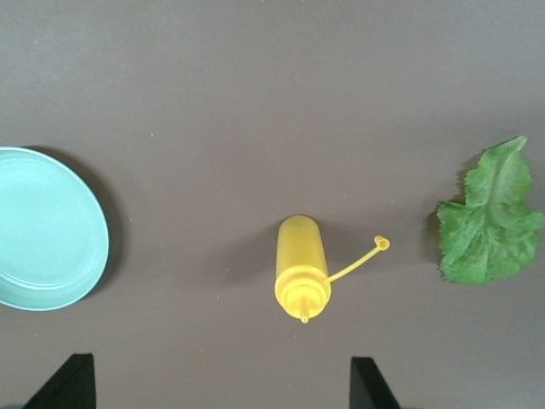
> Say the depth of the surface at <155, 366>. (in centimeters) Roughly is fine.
56 cm
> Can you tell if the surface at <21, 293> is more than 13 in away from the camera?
yes
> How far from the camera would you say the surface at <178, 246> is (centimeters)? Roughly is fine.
51 cm
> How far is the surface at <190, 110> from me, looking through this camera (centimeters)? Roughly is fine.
46 cm
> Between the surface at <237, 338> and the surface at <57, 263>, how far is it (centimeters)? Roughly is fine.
24 cm
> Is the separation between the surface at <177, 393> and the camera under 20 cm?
no
